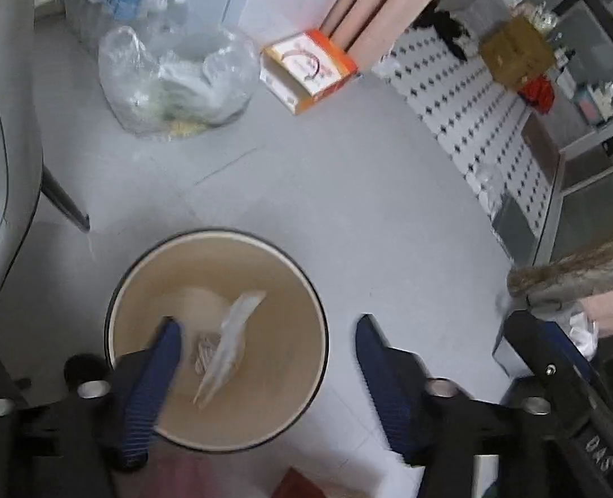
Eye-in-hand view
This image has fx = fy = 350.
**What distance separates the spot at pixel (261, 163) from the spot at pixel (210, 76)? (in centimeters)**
~29 centimetres

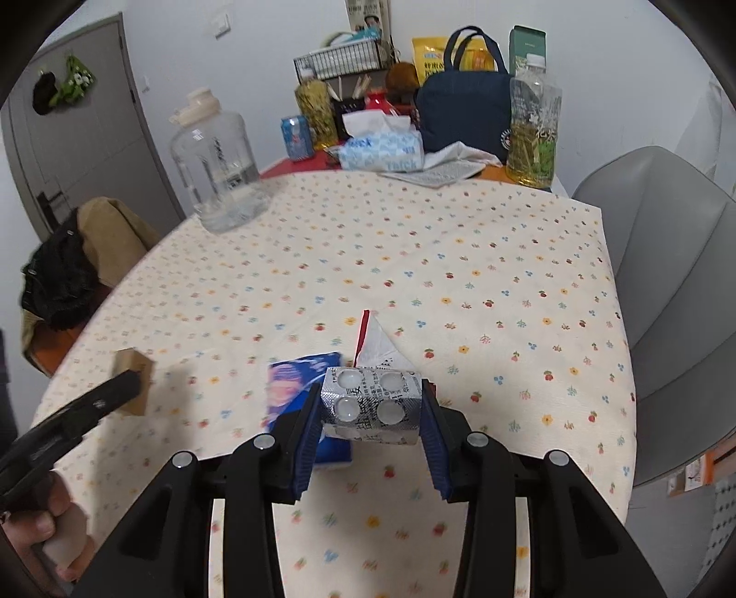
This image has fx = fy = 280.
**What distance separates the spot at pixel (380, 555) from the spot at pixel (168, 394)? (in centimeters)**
~21 centimetres

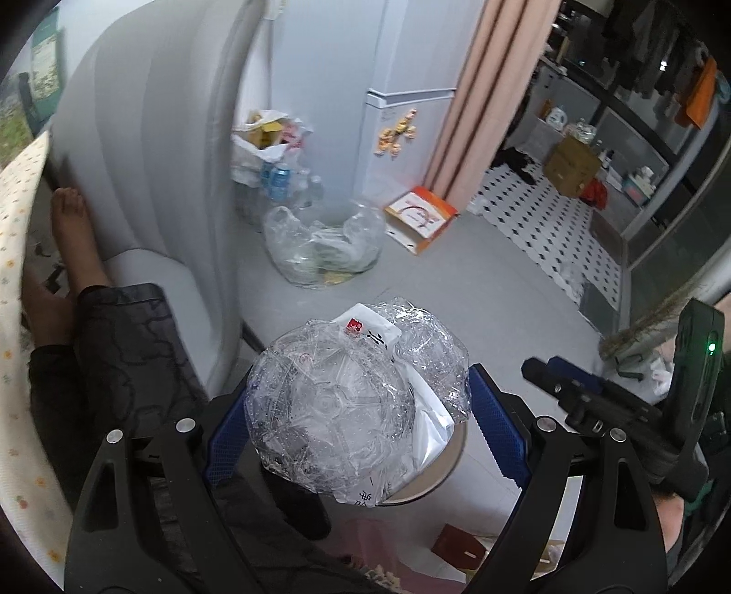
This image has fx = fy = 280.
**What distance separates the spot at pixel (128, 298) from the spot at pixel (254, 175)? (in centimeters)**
~63 centimetres

